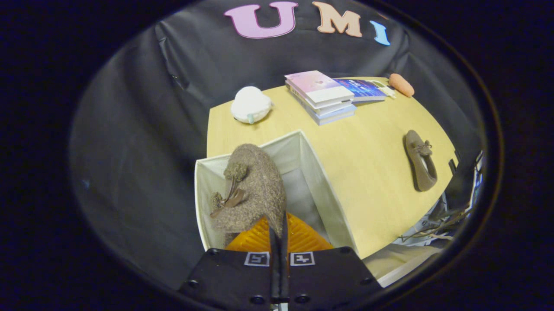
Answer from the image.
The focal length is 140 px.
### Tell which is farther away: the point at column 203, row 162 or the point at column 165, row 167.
the point at column 165, row 167

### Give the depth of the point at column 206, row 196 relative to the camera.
22.5 cm

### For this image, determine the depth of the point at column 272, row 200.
12.8 cm

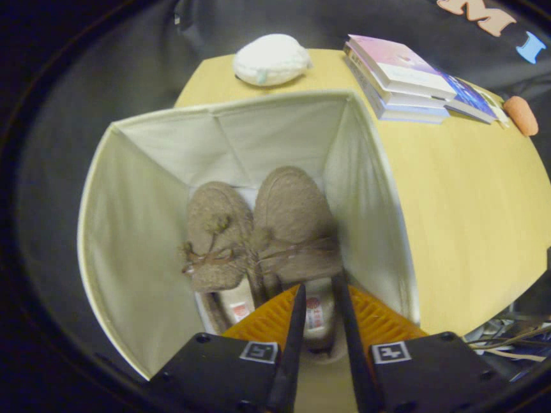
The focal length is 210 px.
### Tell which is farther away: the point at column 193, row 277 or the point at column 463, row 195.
the point at column 463, row 195

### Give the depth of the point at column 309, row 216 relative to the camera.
19.5 cm

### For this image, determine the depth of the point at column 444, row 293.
20.2 cm

